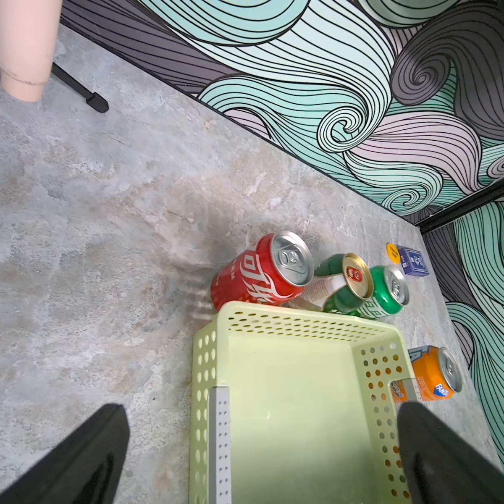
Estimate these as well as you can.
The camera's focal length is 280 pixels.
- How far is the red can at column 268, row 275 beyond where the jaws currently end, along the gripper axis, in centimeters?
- 16.0 cm in the pointing direction.
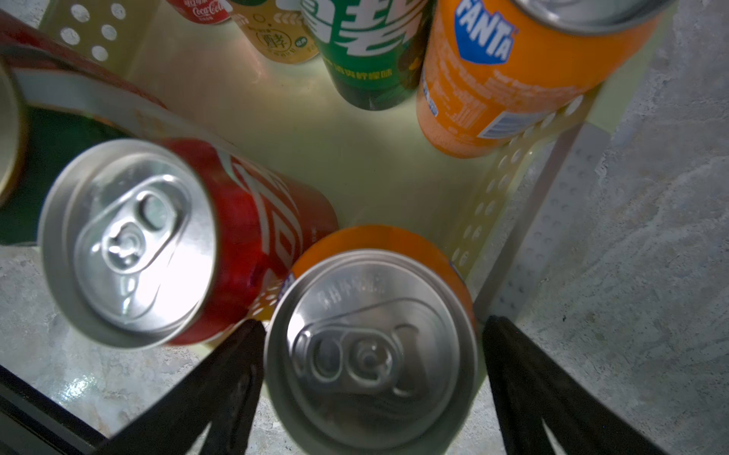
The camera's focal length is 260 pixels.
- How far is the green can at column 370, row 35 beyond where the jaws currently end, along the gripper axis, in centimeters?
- 7.2 cm in the pointing direction.
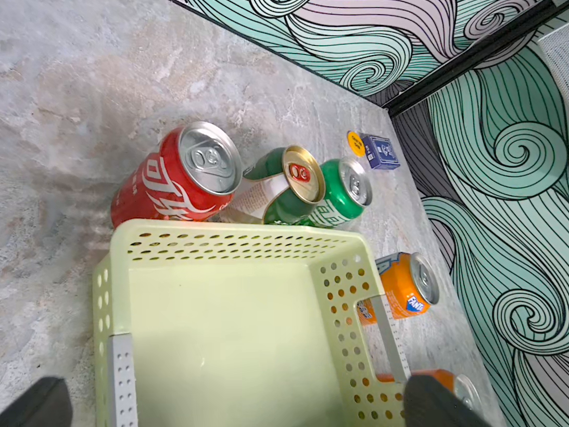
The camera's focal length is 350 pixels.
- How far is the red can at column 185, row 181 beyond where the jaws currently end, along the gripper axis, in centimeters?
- 14.9 cm in the pointing direction.
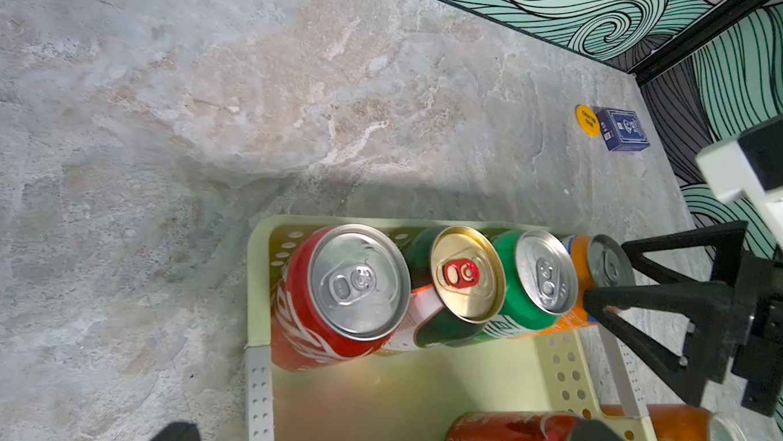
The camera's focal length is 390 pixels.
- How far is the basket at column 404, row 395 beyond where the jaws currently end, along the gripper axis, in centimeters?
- 14.7 cm in the pointing direction.
